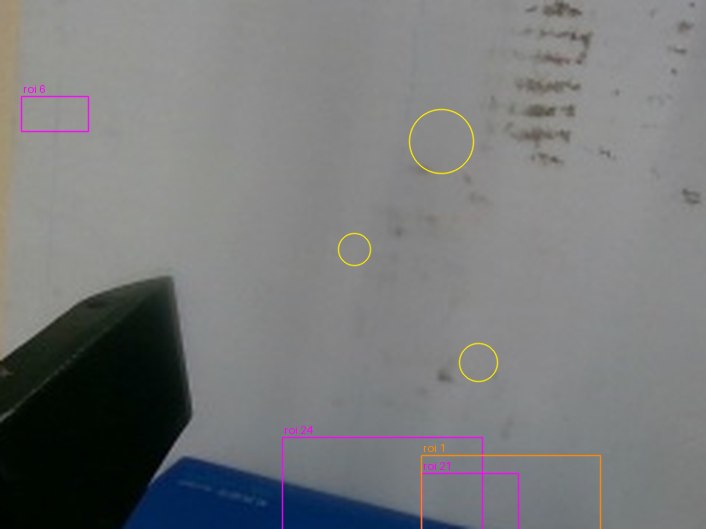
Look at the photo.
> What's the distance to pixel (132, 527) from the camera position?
28.8 cm.
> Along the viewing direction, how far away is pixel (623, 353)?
29.2 cm.
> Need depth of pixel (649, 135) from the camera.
27.6 cm.
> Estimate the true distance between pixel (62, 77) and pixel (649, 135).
29.0 cm.
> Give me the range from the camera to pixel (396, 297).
31.3 cm.
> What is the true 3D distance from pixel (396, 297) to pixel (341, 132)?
8.5 cm.
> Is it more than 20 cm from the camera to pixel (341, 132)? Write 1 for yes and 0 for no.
1
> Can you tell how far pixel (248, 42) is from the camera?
31.3 cm.
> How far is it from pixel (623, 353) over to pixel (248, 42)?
23.5 cm.
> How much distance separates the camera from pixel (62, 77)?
33.8 cm.
